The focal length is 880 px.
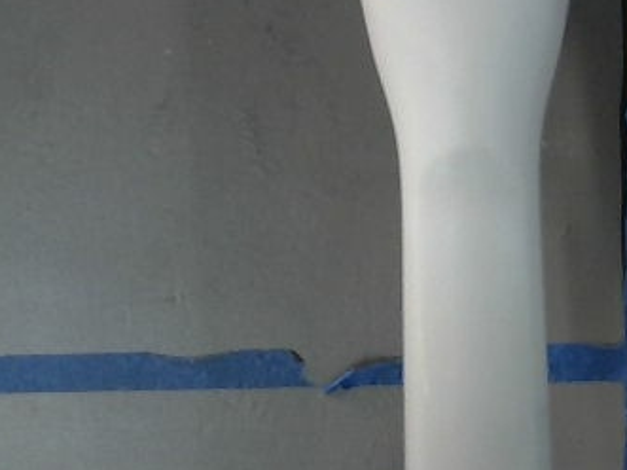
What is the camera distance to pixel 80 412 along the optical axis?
0.756ft

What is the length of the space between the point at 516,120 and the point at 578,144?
0.214 feet

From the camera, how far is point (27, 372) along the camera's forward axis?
0.757 feet

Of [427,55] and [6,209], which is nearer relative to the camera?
[427,55]

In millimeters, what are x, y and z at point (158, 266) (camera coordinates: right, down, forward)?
(-38, 8, 220)

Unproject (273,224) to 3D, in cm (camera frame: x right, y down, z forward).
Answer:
(-0.9, -0.3, 21.4)

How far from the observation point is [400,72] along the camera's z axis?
0.146m

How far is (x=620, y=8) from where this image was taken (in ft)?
0.627

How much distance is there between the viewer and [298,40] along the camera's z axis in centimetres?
20.5

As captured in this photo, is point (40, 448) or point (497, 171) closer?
point (497, 171)

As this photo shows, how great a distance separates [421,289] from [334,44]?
8.6cm

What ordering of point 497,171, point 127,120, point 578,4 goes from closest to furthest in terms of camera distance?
point 497,171 → point 578,4 → point 127,120

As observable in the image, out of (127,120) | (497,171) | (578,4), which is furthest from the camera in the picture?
(127,120)

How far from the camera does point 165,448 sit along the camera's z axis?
0.229 metres

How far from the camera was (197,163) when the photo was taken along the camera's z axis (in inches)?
8.43

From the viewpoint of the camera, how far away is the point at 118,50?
0.695ft

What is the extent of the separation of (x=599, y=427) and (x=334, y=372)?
0.218 feet

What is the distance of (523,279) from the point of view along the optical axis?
135 mm

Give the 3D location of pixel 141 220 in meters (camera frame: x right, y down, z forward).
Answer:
(-0.041, -0.003, 0.219)

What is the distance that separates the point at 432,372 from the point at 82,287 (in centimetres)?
11.7

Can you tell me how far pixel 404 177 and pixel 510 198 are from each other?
0.019 meters

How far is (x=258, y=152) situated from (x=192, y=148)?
0.016 meters

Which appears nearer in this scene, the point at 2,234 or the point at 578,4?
the point at 578,4
